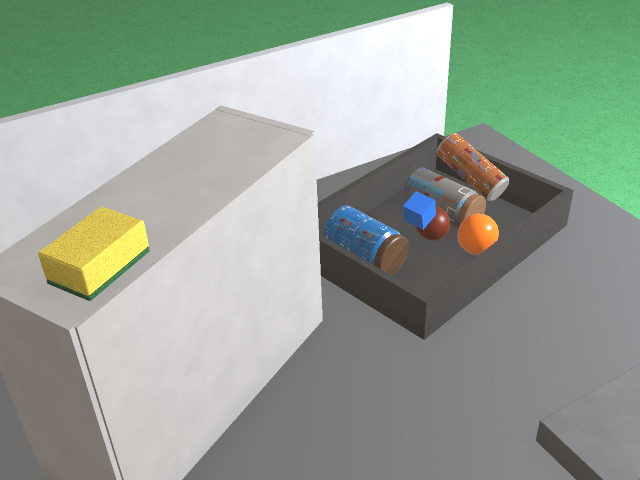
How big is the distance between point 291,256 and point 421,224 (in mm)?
322

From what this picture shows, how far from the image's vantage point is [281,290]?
1.055 m

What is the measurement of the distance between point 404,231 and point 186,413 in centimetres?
58.3

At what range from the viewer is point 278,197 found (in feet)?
3.191

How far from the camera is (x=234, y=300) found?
3.135ft

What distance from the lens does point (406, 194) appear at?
4.605 ft

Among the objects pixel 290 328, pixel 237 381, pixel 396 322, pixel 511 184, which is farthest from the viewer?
pixel 511 184

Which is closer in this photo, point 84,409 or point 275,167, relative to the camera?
point 84,409

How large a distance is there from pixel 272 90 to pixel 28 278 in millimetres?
853

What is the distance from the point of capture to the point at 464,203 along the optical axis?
52.35 inches

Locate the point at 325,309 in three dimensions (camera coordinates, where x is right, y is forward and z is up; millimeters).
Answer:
(9, 1222, -110)

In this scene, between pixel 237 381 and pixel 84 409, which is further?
pixel 237 381

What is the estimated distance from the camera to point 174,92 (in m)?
1.435

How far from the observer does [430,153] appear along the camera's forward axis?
1.499m

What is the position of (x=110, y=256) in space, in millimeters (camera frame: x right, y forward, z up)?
(-207, 760, -16)

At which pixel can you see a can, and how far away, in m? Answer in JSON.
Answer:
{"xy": [472, 166], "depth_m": 1.343}

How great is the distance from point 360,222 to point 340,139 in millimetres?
472

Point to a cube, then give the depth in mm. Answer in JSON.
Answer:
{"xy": [419, 210], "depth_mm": 1276}

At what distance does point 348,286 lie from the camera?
124.3 centimetres
